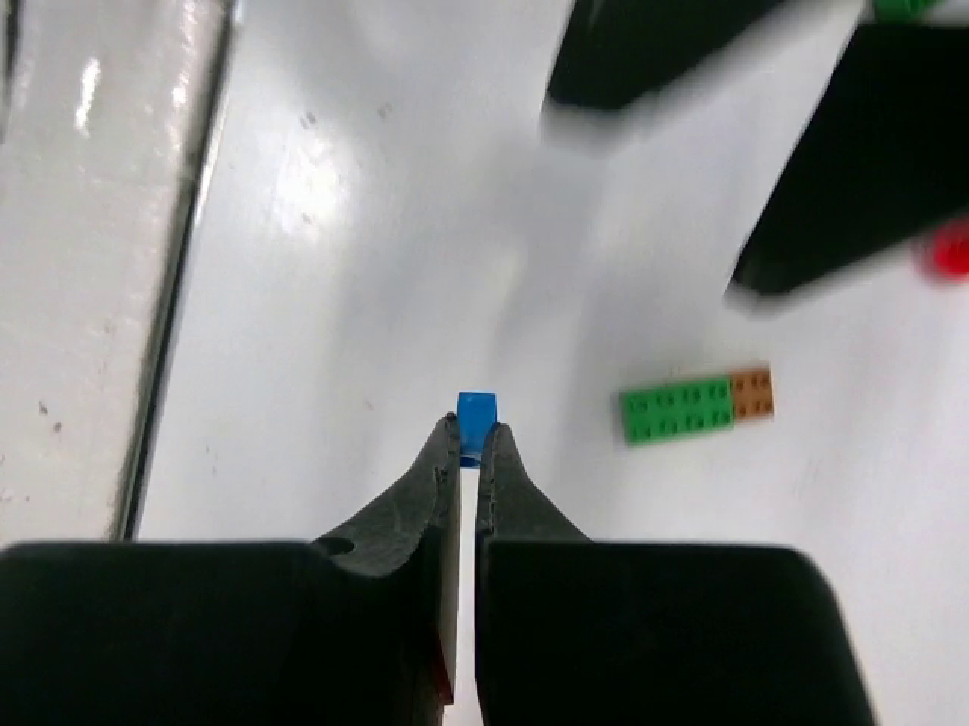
<question>If the green brick near (691, 407) should be pushed toward the small blue plastic brick near (476, 407), do the fingers go on its right or left side in the camera image?
A) right
B) left</question>
<answer>A</answer>
<question>From the camera's view, the small blue plastic brick near (476, 407) is on which side of the green brick near (691, 407): left or right?
A) right
B) left</question>
<answer>B</answer>
<question>Does reaching the small blue plastic brick near (476, 407) with the camera take a longer move than reaching the green brick near (691, 407)?
A) no
B) yes</question>
<answer>A</answer>
<question>If this scene were split into depth-ordered layers for compositing, would the layer for the small blue plastic brick near (476, 407) sit below the layer for the green brick near (691, 407)?
A) no
B) yes</question>
<answer>A</answer>
